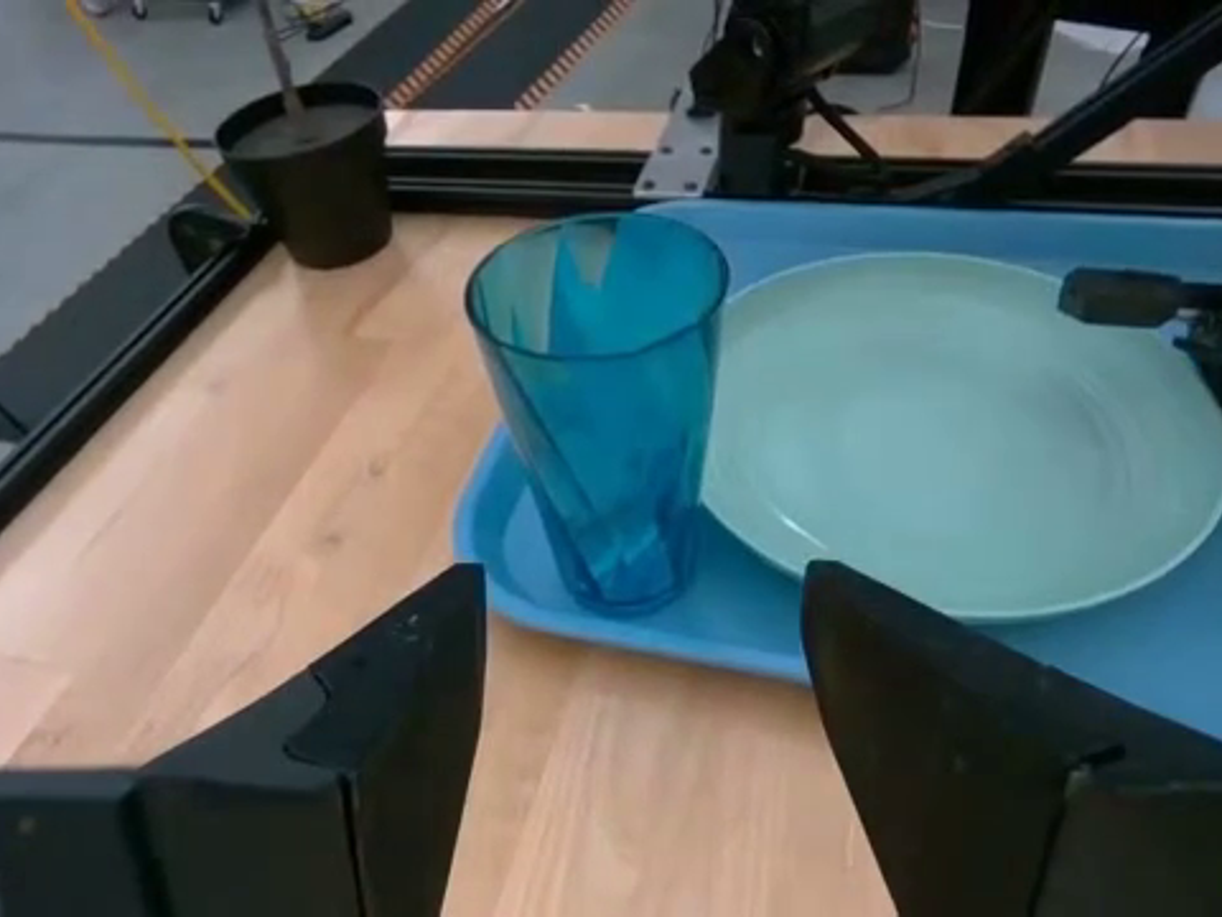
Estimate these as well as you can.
With the plate at (971, 444) as the fixed target, is the cup at (596, 294) moved down or up in the image? -> down
Which horizontal direction in the frame leads the plate at (971, 444) to the cup at (596, 294)? -> left
If the fingers spread to 4 cm, is the cup at (596, 294) narrow enough for them? Write 1 for yes and 0 for no. -> 0
